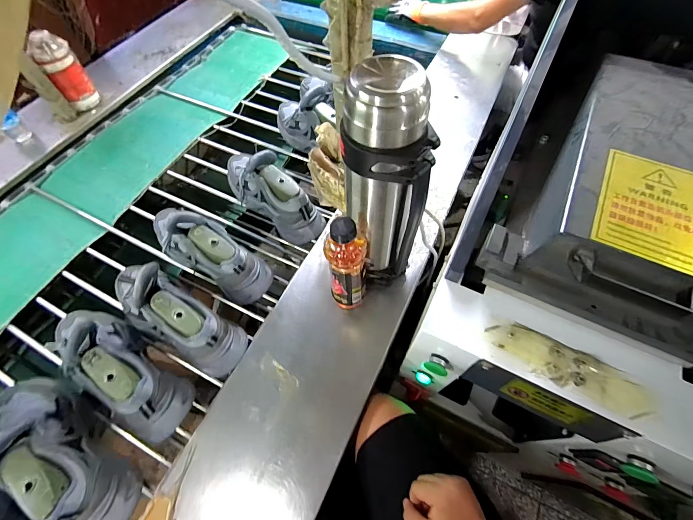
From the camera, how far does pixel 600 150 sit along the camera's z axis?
0.455m

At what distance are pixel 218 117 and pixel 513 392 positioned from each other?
1.061 m

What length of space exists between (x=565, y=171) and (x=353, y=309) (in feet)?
1.406

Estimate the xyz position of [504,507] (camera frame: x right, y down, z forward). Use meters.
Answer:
(0.537, 0.838, 1.107)

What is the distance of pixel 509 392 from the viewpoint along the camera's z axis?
49.2cm

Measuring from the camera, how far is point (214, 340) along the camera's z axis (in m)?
0.554

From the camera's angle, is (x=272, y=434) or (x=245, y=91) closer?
(x=272, y=434)

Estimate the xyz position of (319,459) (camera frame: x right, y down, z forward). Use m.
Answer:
(-0.043, 0.322, 0.528)

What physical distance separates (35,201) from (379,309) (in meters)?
0.934

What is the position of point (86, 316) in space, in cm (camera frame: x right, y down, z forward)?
(-50.8, 11.1, 63.7)

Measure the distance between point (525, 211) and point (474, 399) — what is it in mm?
504

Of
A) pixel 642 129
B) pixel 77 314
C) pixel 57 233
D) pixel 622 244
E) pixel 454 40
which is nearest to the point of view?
pixel 622 244

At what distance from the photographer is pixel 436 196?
792mm

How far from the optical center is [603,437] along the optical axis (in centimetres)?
46.5

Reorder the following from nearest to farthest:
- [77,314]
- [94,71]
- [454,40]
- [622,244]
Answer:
1. [622,244]
2. [77,314]
3. [94,71]
4. [454,40]

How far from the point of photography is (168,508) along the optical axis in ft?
1.627

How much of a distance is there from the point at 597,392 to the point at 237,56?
1.385m

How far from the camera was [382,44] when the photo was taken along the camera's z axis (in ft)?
3.969

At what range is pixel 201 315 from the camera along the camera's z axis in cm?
56.4

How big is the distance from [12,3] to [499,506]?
4.948 ft

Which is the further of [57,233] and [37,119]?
[37,119]

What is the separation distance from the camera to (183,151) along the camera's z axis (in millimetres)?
944

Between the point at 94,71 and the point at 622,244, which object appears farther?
the point at 94,71
